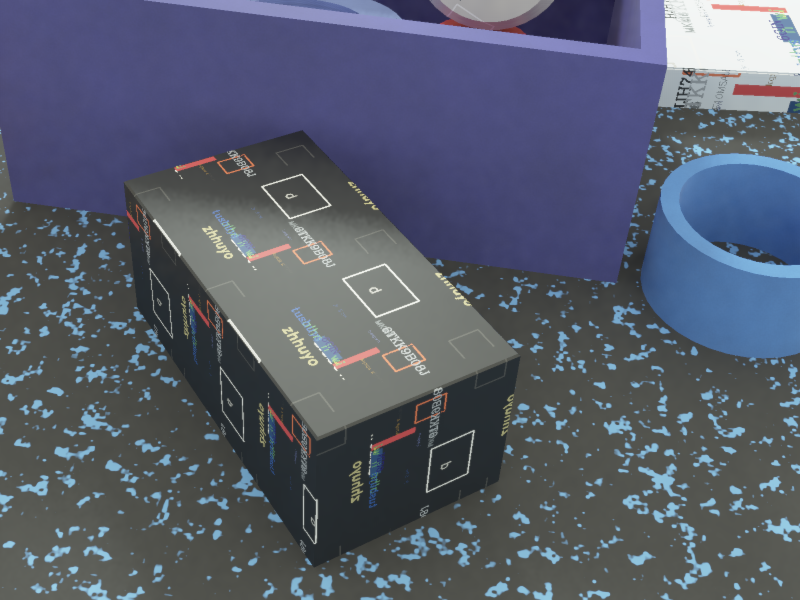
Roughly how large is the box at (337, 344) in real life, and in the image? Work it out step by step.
True size ≈ 17.8 cm
Edges: (210, 157), (446, 505)
Size in the image = √((446 − 210)² + (505 − 157)²) = 420 px
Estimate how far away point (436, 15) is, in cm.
71.8
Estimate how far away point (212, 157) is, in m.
0.522
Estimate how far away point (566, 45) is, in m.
0.516
